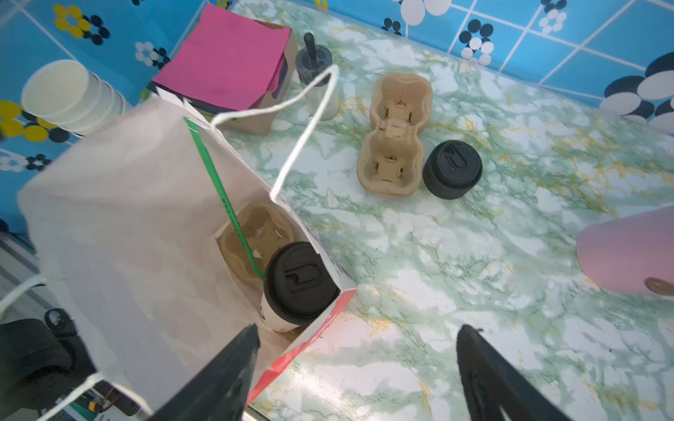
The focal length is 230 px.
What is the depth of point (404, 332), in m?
0.367
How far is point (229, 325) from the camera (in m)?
0.264
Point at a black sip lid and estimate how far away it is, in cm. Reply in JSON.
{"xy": [453, 168], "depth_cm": 38.4}
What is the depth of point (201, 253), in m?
0.326
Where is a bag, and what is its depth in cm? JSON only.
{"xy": [123, 209], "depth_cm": 22.4}
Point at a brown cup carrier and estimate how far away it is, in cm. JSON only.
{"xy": [389, 167], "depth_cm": 42.2}
